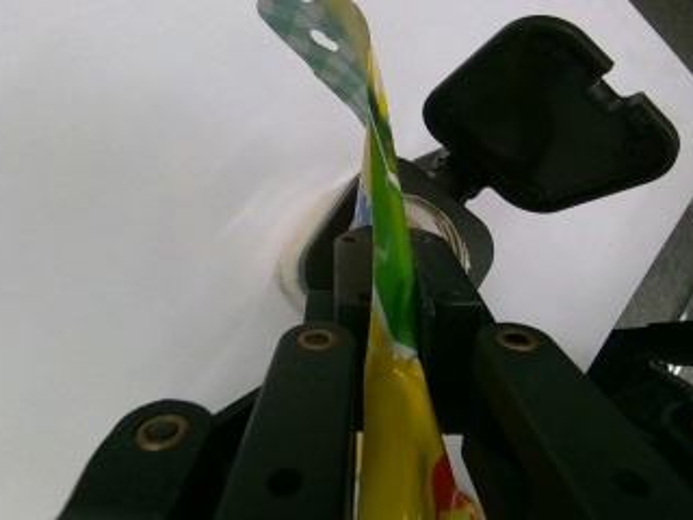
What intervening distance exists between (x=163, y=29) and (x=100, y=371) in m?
0.18

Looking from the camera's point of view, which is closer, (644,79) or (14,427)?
(14,427)

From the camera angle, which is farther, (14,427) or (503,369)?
(14,427)

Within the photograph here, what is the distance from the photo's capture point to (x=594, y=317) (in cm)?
33.5

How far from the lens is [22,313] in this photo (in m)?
0.23

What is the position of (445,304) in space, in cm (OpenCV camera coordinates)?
(1.7, 0.8, 8.3)

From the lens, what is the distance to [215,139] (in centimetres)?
26.0

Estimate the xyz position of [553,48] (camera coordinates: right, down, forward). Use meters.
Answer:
(0.062, -0.063, 0.141)

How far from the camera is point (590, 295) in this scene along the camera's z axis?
0.33 metres

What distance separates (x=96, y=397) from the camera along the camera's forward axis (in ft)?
0.78

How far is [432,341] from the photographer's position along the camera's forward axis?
0.275 ft

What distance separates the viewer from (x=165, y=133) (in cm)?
25.2

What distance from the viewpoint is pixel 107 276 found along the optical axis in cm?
24.1

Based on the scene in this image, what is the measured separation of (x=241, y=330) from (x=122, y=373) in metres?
0.06

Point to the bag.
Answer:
(386, 269)

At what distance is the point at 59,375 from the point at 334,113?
206 mm

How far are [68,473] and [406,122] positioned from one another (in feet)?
0.89

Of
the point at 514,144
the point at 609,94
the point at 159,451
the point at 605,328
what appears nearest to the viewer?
the point at 159,451
